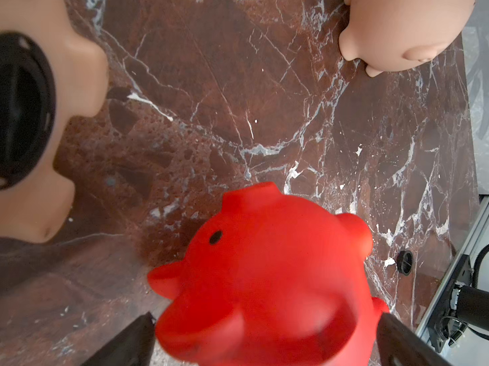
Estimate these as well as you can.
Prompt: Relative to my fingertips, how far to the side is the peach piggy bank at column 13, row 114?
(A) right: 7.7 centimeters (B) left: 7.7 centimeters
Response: B

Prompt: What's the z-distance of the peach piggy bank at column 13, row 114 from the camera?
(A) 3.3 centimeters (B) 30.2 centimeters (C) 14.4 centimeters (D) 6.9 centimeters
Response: D

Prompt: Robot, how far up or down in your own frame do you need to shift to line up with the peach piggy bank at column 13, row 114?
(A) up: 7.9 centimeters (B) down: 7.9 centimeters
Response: A

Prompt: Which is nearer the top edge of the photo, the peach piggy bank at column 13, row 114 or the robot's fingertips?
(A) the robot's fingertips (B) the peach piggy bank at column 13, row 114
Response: B

